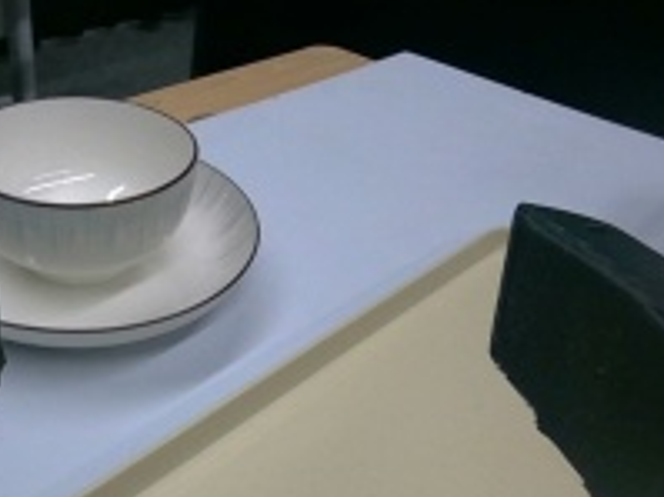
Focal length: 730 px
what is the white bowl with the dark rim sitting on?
it's sitting on a matching saucer-like dish with a dark rim.

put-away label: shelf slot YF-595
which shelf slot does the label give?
the label gives shelf slot YF-595.

Give me the range from the camera to the bowl at (75, 181). Answer in cm. Write numbers in words.
forty centimetres

Give the depth of the spot at pixel (165, 75) relative to the camera. Answer in cm. Write numbers in words.
two hundred sixty-three centimetres

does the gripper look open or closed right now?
it looks open, with a wide gap between the dark finger on the right and the bit of dark at the left edge.

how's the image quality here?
a bit soft and grainy, with a dark background

Between the spot at pixel (278, 411) and the bowl at (75, 181), what's the distance? Answer in cm. Write numbers in words.
nineteen centimetres

